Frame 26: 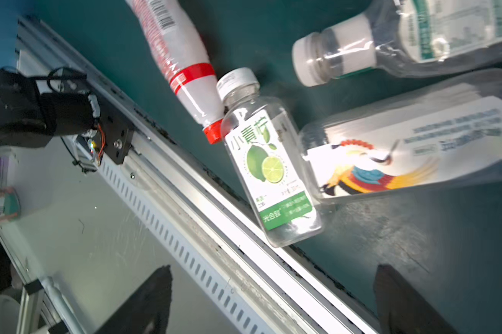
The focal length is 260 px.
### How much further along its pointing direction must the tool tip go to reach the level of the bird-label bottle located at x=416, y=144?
The bird-label bottle located at x=416, y=144 is 7.2cm ahead.

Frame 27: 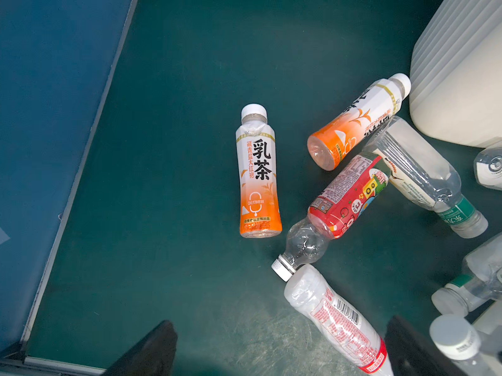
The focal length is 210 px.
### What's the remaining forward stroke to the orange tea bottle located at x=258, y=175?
Still 21.5cm.

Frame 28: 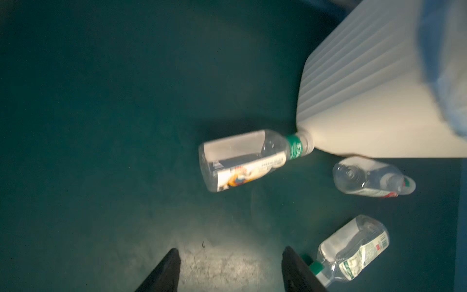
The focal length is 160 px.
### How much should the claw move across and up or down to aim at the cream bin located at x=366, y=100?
Needs 16.7cm to the right and 5.7cm up to point at the cream bin located at x=366, y=100.

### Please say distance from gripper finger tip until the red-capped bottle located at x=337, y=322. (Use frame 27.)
I estimate 20.6cm.

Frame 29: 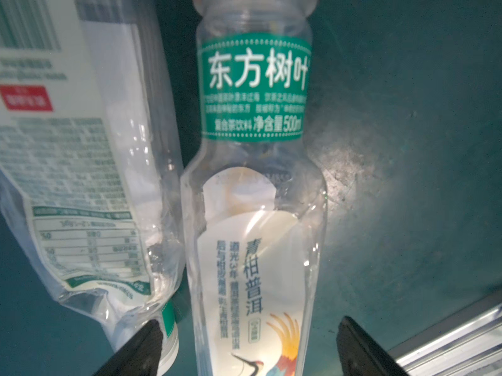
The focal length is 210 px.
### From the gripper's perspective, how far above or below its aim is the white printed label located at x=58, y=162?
Estimate: 6.8cm up.

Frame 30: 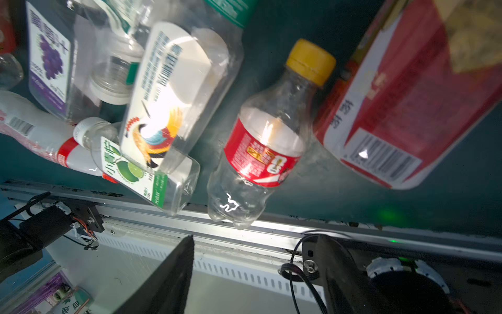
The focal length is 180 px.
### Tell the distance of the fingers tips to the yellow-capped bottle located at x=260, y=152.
Approximately 5.4cm.

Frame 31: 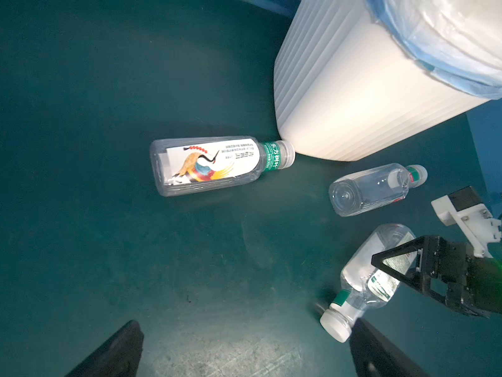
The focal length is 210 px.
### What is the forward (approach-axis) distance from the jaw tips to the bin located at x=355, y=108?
That'd be 20.1cm.

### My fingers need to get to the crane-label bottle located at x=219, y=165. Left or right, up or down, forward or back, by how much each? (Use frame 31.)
Travel 3.0cm to the left, 1.1cm up and 19.1cm forward.

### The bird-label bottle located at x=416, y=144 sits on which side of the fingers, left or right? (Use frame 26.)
Easy: right.

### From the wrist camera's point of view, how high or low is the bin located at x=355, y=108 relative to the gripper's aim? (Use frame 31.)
Approximately 7.1cm up.

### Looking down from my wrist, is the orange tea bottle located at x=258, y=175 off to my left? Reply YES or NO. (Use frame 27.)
YES

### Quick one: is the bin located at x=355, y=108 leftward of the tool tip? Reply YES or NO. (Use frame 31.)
NO

